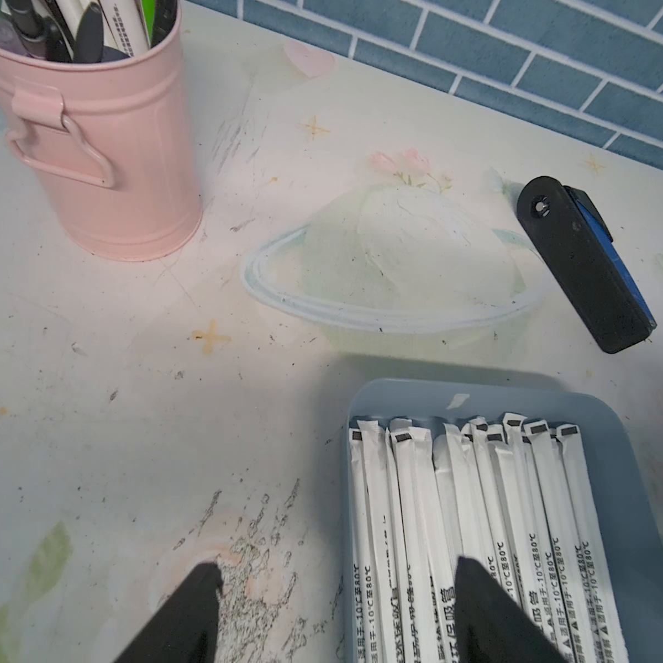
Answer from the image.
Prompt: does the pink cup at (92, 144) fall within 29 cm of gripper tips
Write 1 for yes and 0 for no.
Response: 1

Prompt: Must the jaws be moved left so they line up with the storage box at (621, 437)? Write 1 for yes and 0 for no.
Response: 0

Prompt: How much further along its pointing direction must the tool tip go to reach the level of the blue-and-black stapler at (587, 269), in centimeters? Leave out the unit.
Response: 24.9

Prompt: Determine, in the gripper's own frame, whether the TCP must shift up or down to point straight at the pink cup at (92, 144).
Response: up

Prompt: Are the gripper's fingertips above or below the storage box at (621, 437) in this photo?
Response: below

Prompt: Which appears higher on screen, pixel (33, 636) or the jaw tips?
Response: the jaw tips

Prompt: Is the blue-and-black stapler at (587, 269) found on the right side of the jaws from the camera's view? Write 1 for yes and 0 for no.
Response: 1

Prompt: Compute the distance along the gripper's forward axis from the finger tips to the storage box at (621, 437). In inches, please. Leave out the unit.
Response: 5.0

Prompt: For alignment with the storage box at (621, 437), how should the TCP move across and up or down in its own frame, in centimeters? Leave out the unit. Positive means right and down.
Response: (18.4, 6.4)

